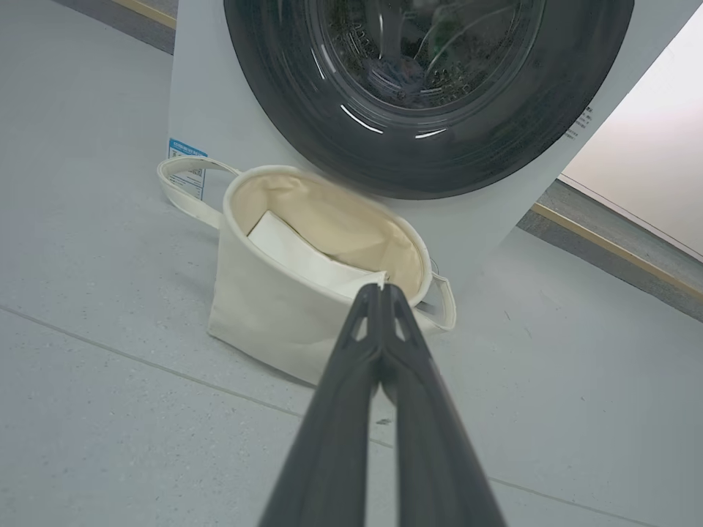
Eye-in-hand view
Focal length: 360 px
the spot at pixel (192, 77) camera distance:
552mm
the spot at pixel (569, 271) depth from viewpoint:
1204mm
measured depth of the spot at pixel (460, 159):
513mm
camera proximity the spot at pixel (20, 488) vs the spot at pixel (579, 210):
the spot at pixel (20, 488)
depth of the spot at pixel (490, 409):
658mm
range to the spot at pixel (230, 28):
471mm
